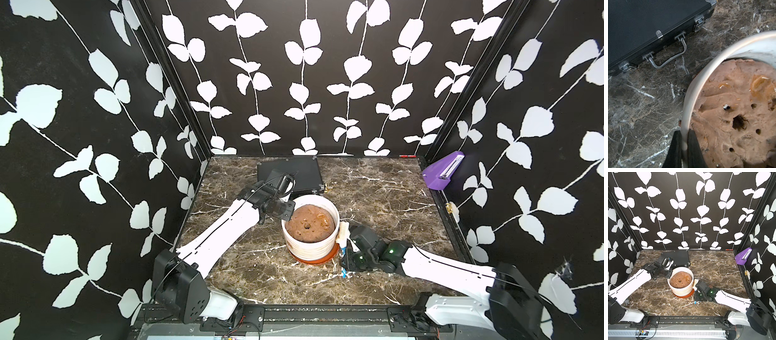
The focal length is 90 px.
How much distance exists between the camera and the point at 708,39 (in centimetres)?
26.9

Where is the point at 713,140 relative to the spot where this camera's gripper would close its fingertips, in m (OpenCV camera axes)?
(0.034, 0.018, 0.027)

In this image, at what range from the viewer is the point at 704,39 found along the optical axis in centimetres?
26.8

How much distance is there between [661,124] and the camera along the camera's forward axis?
0.250m

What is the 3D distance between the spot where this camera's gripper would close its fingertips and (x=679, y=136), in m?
0.014

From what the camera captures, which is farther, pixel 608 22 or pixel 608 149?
pixel 608 149

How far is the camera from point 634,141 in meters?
0.243

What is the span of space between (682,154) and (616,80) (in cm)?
26.7

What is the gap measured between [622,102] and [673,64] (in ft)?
0.556

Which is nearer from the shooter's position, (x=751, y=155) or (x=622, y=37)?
(x=751, y=155)

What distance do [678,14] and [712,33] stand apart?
0.359 feet

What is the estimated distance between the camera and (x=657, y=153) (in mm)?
247

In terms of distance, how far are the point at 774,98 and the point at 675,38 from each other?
8.76 inches

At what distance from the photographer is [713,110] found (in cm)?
12.2

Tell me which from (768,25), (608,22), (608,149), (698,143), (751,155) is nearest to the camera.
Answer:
(698,143)

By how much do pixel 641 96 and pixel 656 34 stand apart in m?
0.155

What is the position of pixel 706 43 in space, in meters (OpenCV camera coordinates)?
(0.040, -0.107, 0.268)

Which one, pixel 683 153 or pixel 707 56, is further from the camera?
pixel 707 56

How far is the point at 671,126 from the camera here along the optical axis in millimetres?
253

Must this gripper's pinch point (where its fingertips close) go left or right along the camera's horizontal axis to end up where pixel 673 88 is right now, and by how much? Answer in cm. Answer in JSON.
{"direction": "left", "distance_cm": 4.3}

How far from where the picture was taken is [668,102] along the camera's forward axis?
254 mm

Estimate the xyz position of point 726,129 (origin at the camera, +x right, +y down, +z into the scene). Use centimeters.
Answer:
(4.3, 5.4, 12.5)

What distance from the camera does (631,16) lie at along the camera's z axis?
19.5 centimetres

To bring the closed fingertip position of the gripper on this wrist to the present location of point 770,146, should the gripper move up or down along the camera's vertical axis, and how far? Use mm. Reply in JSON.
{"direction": "down", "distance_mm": 25}

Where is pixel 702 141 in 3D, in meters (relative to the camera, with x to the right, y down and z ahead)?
(0.012, 0.067, 0.121)

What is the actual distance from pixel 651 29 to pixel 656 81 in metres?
0.120

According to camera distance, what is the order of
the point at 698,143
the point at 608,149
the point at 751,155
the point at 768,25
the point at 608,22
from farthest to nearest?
the point at 768,25, the point at 608,149, the point at 608,22, the point at 751,155, the point at 698,143
